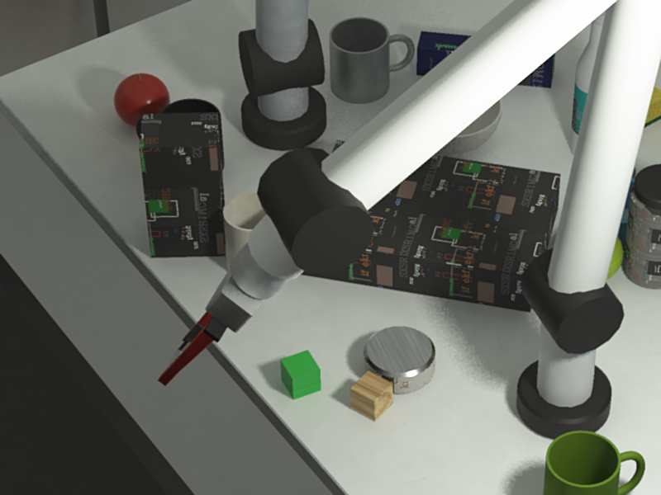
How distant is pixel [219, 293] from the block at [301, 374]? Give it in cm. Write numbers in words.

Forty-five centimetres

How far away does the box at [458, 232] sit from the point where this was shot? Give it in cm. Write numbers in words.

Two hundred fifty-seven centimetres

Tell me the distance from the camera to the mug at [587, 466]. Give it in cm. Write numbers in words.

Two hundred thirty-two centimetres

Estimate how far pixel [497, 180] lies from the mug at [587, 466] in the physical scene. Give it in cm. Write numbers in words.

Forty-seven centimetres

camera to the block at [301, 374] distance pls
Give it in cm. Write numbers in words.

Two hundred forty-four centimetres

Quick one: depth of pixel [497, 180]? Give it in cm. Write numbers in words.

Two hundred sixty-four centimetres

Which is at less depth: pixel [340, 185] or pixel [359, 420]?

Pixel [340, 185]

